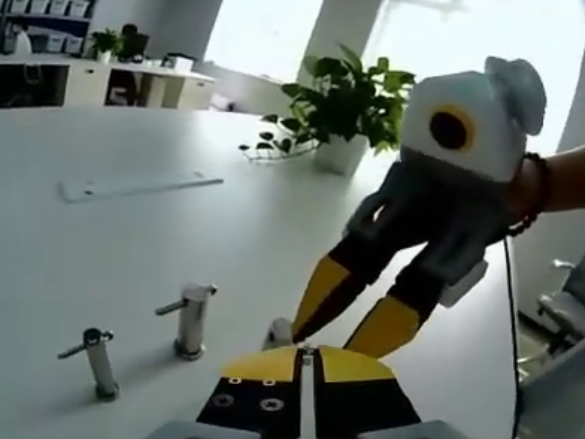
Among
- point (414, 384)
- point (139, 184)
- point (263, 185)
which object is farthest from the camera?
point (263, 185)

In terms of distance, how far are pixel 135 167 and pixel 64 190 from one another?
0.511 feet

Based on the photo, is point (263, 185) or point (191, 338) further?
point (263, 185)

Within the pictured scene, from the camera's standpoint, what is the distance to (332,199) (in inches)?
26.62

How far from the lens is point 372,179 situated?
95.8 cm

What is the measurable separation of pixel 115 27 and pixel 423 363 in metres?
5.470

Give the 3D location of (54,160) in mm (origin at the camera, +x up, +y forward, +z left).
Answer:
(98, 432, 418)

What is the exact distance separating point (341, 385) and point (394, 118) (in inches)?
31.89

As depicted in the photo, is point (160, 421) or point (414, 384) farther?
point (414, 384)

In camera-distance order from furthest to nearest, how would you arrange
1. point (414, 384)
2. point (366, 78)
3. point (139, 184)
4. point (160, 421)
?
1. point (366, 78)
2. point (139, 184)
3. point (414, 384)
4. point (160, 421)

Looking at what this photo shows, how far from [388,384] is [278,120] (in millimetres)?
842

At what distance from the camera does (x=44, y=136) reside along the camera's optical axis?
501 mm

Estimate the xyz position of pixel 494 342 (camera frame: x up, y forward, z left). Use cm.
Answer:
(-17.6, 35.2, -28.1)

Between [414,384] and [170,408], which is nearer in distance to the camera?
[170,408]

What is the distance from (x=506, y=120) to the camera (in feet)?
0.421

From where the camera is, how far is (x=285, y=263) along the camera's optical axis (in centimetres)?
40.0

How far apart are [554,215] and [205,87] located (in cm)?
344.9

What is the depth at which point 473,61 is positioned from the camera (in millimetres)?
1951

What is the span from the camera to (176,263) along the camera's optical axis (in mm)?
328

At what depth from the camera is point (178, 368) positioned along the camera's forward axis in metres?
0.215

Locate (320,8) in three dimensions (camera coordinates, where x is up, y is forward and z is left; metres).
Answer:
(2.052, 2.576, -0.259)

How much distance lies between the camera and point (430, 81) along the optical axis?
0.146 metres

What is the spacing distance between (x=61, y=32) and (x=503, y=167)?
5.312 meters
